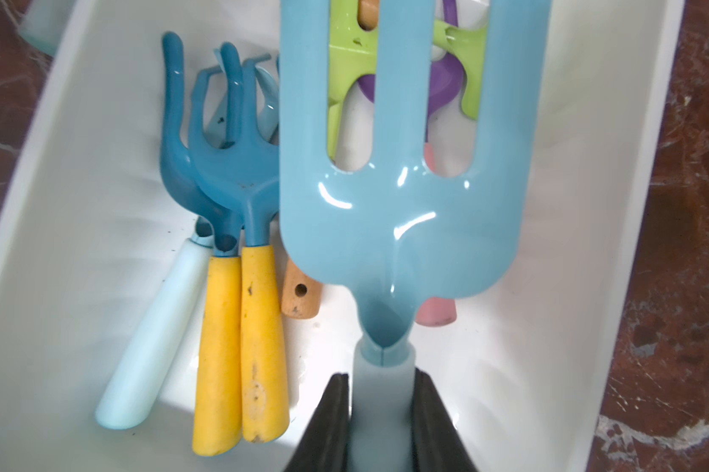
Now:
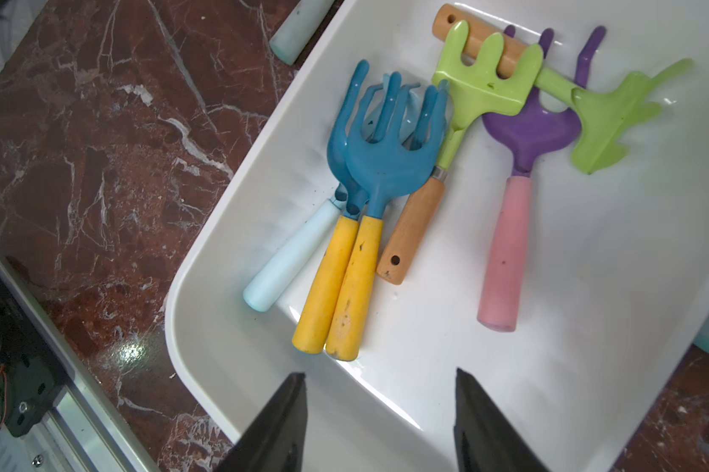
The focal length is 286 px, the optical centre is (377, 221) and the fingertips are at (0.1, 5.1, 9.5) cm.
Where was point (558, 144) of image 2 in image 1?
[447, 96]
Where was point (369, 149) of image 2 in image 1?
[223, 157]
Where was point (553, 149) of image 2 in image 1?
[443, 103]
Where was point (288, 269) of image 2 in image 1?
[157, 354]
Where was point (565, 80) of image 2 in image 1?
[435, 20]
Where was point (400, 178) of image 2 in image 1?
[278, 184]
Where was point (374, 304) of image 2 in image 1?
[293, 350]
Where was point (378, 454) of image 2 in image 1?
out of view
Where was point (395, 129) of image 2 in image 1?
[251, 121]
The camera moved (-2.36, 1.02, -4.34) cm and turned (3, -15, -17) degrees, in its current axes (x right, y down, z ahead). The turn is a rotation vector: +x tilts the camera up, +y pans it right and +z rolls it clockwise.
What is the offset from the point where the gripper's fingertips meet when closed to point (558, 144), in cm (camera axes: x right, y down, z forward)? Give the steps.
Match in image 1: (447, 96)
Lens distortion: small
Corrected for the turn = (447, 96) rotated by (-3, 15, 17) degrees = (567, 139)
Shift in x = 567 - 558 = 9 px, too small to triangulate
Estimated depth ~ 21.0 cm
Right of the camera ~ 13.3 cm
Down from the camera ~ -5.3 cm
Offset = (right, down, depth) - fingertips = (13.3, -5.3, 21.0) - (0.1, 5.1, 9.5) = (13.2, -10.4, 11.5) cm
Between the fingers? no
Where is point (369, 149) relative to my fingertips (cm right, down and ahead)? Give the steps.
Match in image 1: (223, 157)
Lens distortion: small
Corrected for the turn = (223, 157) rotated by (-3, 15, 17) degrees = (330, 150)
Shift in x = 330 - 369 = -39 px
Pixels from centre = 330 - 377 = -47 px
Depth = (focal length * move right - pixels from centre * move ahead) / shift = (286 * (-2.36) - (-47) * (-4.34)) / (-39) = (-674.96 - 203.98) / (-39) = -878.94 / (-39) = 22.5 cm
Right of the camera ~ -0.7 cm
Down from the camera ~ -5.3 cm
Offset = (right, down, depth) - fingertips = (-0.7, -5.3, 22.5) - (0.1, 5.1, 9.5) = (-0.8, -10.4, 13.0) cm
Between the fingers? no
